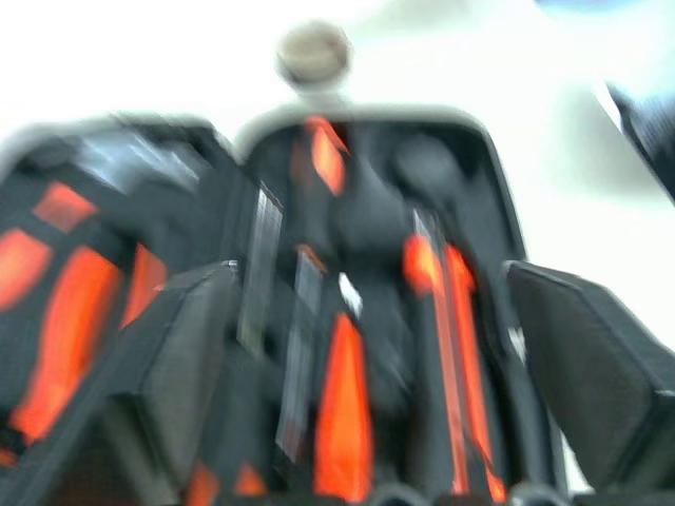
The range from the camera to the point at <325, 124> is 0.223 m.
The range from the camera to the point at <287, 257> is 0.186 m.
The range from the camera to the point at <637, 345> is 0.063 m.
The range from the camera to the point at <536, 368> is 0.088 m.
